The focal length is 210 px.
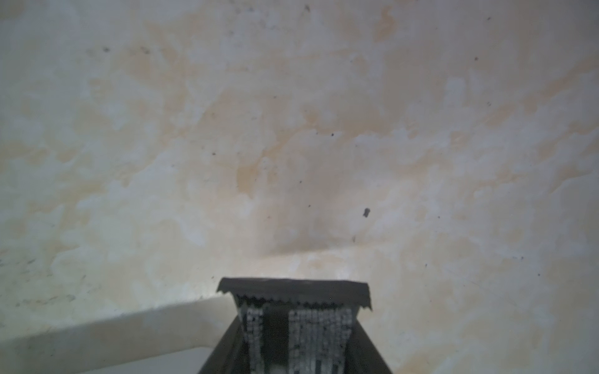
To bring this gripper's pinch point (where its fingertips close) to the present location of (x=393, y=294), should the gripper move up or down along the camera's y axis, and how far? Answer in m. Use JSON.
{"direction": "down", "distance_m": 0.019}

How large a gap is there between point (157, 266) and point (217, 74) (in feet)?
0.411

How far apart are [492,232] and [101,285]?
0.281 metres

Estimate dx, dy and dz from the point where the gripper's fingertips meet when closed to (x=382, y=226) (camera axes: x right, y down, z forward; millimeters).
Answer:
(59, -30, 50)

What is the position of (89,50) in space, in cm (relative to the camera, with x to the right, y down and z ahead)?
(-11.2, -7.4, 11.5)

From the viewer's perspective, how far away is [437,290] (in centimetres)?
16.0

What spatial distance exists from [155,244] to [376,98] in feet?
0.550

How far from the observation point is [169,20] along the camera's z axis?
11.3cm

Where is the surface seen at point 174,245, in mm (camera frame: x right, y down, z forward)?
(-83, 32, 144)

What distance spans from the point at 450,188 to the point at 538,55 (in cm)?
8.4

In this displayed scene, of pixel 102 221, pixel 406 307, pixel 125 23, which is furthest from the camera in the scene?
pixel 406 307

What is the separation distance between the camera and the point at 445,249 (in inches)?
5.96

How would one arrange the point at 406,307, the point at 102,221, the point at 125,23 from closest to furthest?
the point at 125,23 → the point at 102,221 → the point at 406,307

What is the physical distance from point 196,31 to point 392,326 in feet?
0.752

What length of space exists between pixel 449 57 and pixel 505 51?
1.31 inches

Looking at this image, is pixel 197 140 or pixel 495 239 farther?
pixel 495 239

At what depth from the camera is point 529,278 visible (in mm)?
160

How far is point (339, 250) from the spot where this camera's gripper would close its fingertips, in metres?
0.063

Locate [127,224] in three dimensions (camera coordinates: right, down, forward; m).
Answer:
(-0.111, 0.018, 0.139)

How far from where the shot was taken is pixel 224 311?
15.8 cm

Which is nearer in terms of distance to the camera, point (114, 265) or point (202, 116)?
point (202, 116)

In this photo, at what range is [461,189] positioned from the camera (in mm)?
141

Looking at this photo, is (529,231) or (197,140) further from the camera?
(529,231)

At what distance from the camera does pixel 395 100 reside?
126mm

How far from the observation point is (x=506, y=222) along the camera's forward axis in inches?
5.83

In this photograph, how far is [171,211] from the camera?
0.138 m

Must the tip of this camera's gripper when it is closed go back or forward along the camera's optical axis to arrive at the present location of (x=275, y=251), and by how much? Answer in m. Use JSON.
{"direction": "forward", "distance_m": 0.052}
